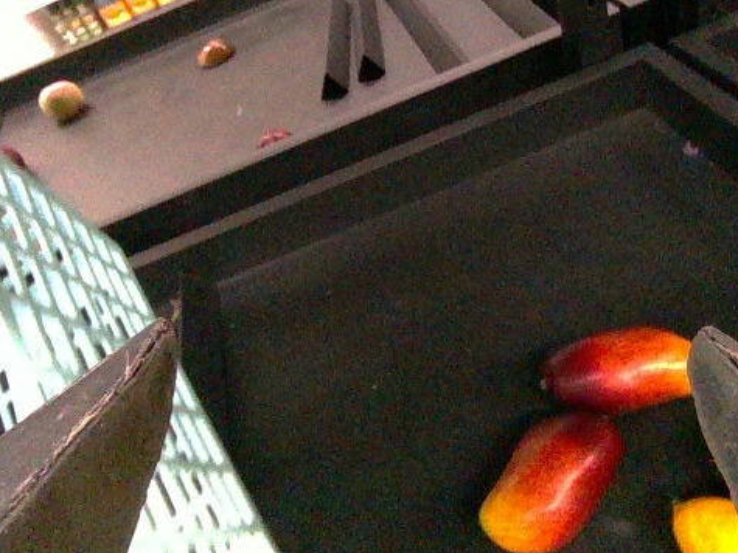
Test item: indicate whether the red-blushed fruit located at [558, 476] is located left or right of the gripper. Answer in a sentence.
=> In the photo, the red-blushed fruit located at [558, 476] is found to the right of the gripper.
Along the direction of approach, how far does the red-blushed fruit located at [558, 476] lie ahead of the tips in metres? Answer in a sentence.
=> To be level with the red-blushed fruit located at [558, 476], the gripper must still advance 0.202 metres.
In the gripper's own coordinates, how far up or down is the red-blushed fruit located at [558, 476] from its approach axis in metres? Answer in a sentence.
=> In tool coordinates, the vertical delta from the gripper's pointing axis to the red-blushed fruit located at [558, 476] is 0.307 metres down.
